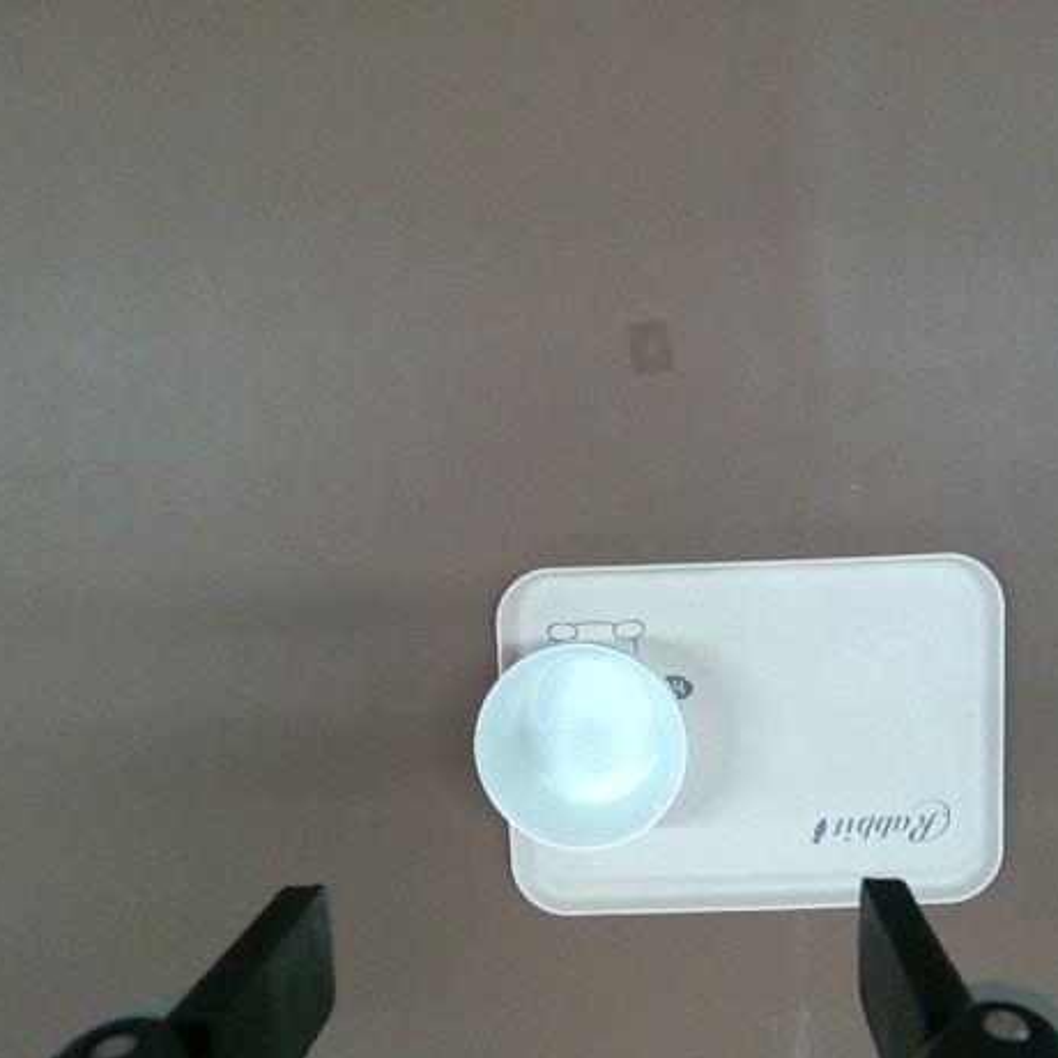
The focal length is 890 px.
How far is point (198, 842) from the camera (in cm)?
57.0
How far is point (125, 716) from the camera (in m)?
0.56
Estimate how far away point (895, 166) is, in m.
0.51
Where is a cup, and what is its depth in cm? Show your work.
Location: (580, 730)
Edge pixels: (474, 747), (686, 747)
Size in the image = 686 - 474 = 212 px
Physical size: about 11.9 cm
Depth = focal length * physical size / size in the image = 890 * 11.9 / 212 = 50.0 cm
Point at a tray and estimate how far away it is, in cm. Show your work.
Location: (840, 688)
Edge pixels: (748, 564), (760, 906)
Size in the image = sqrt((760 - 748)^2 + (906 - 564)^2) = 342 px
Physical size: about 21.8 cm
Depth = focal length * physical size / size in the image = 890 * 21.8 / 342 = 56.7 cm
